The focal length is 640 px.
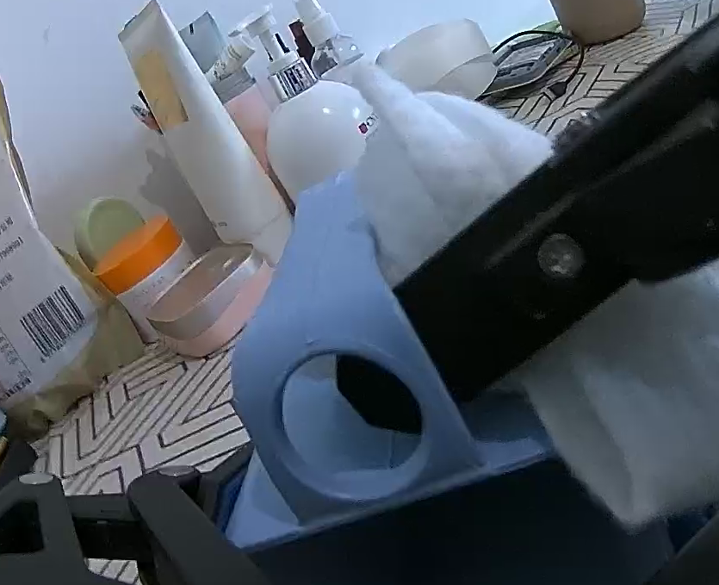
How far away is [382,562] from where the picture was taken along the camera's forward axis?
0.302ft

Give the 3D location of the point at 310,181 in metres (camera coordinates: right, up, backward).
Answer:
(-0.031, 0.067, -0.389)

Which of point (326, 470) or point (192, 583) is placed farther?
point (326, 470)

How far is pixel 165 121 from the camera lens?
0.378 m

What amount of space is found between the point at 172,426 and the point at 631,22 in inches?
17.52

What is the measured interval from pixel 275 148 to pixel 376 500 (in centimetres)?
32.9

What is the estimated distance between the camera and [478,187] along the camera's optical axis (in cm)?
8.6

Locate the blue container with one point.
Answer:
(355, 393)

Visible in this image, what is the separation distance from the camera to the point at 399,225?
0.091 meters

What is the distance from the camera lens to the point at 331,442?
9.7 cm

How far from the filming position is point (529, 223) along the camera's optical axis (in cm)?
7.2

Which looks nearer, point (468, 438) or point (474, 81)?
point (468, 438)

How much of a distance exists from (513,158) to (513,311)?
2.2 cm

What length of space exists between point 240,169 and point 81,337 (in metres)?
0.149

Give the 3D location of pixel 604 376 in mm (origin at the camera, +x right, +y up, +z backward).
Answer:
(31, -11, -78)

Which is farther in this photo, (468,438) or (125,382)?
(125,382)

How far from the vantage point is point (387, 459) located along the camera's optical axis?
0.308ft

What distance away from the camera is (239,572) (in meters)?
0.074
